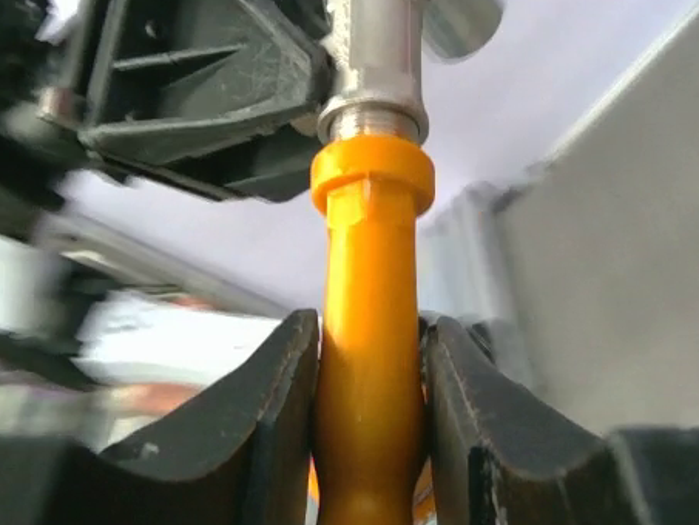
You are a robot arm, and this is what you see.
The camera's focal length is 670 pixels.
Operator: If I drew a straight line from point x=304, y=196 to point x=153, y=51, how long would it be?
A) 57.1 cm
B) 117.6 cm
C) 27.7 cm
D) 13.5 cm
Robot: A) 57.1 cm
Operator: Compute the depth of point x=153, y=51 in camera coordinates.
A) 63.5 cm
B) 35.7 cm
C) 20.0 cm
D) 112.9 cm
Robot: C) 20.0 cm
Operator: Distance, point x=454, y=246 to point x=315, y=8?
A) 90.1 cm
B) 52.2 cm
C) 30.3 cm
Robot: B) 52.2 cm
